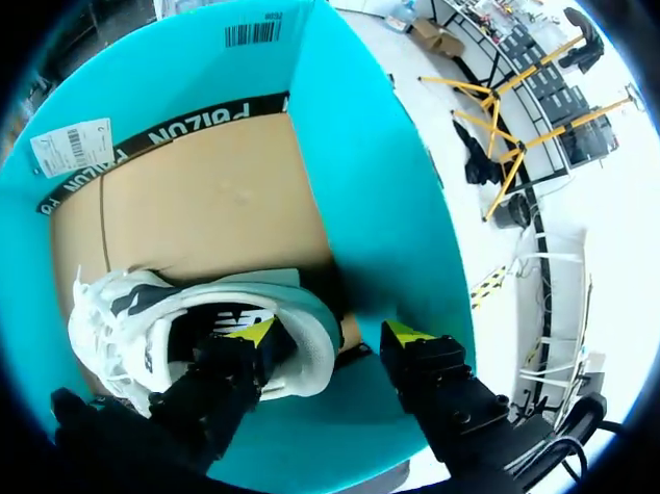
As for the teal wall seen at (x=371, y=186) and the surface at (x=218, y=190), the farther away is the surface at (x=218, y=190).
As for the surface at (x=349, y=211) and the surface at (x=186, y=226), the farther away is the surface at (x=186, y=226).
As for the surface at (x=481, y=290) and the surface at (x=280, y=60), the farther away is the surface at (x=481, y=290).
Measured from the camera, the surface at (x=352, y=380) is 0.158 metres away.
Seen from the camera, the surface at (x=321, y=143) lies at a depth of 0.160 metres.
